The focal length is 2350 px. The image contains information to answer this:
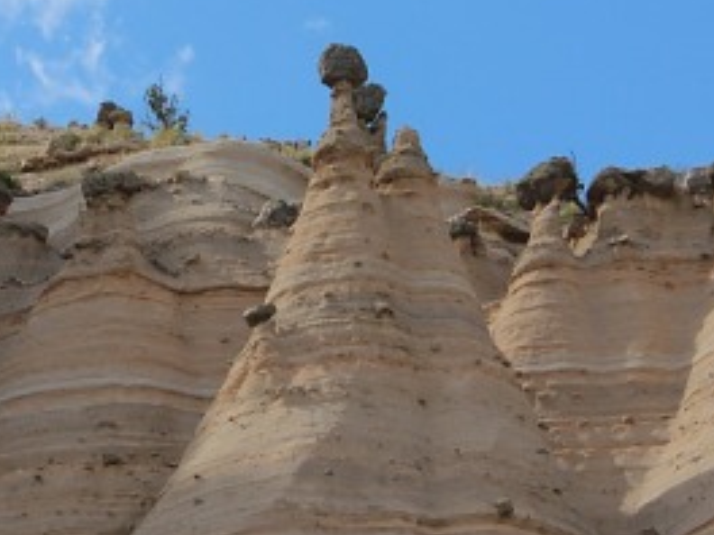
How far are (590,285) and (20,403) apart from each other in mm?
7441

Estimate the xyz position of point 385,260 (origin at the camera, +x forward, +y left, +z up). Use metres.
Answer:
(26.43, -0.32, 0.08)

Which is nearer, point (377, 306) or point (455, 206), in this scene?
point (377, 306)

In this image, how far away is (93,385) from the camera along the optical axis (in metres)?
28.0

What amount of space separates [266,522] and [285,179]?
15.7m

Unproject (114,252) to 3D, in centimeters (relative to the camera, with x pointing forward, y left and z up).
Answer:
(2986, 308, 19)

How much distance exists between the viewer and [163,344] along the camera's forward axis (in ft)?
94.8

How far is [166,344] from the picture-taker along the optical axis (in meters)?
28.9

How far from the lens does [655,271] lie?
1174 inches

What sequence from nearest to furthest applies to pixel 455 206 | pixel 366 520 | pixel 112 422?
pixel 366 520 < pixel 112 422 < pixel 455 206

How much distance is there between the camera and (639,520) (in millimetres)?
25061

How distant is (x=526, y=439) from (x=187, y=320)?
6742 mm

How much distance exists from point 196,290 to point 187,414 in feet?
8.17

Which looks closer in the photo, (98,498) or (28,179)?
(98,498)

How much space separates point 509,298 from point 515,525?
25.7 feet

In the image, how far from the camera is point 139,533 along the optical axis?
77.2ft

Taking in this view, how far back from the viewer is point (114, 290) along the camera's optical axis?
29285 millimetres

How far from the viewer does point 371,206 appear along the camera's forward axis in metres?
27.2

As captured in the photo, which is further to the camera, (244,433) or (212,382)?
(212,382)

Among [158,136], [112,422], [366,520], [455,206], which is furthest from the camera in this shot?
[158,136]

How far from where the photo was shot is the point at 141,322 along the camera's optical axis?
95.3 ft

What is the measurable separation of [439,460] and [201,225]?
401 inches

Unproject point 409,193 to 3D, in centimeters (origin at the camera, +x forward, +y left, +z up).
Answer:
(2810, -63, 89)
